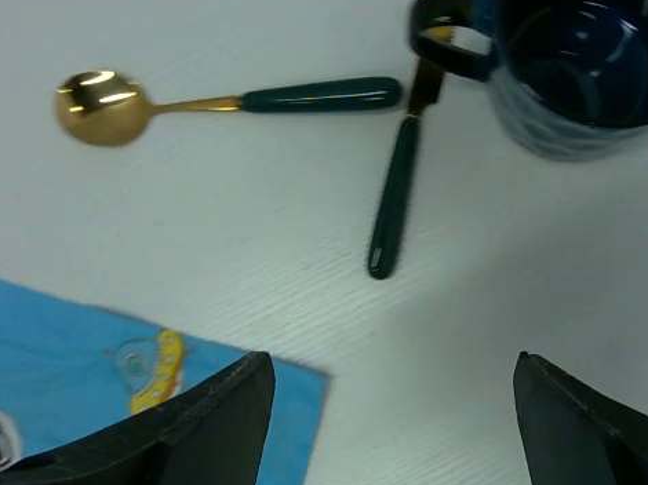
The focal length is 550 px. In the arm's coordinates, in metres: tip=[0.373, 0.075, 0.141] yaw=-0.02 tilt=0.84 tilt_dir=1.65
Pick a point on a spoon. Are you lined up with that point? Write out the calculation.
Spoon: pixel (99, 108)
Going straight down, the gripper lands at: (425, 323)
Error right in the picture ~ -0.183 m
Error up in the picture ~ 0.121 m
Picture right, in the arm's axes = (cos(yaw), sin(yaw)) = (cos(-0.02), sin(-0.02)) = (1.000, -0.020)
Picture up, in the arm's axes = (-sin(yaw), cos(yaw)) = (0.020, 1.000)
Move = error right * picture right + error up * picture up = -0.183 * (1.000, -0.020) + 0.121 * (0.020, 1.000) = (-0.181, 0.125) m
Target = tip + move = (0.373, 0.075) + (-0.181, 0.125) = (0.192, 0.200) m
Distance to move = sqrt((-0.181)**2 + 0.125**2) = 0.220 m
Lined up (within 0.02 m)? 0.220 >= 0.02, so no
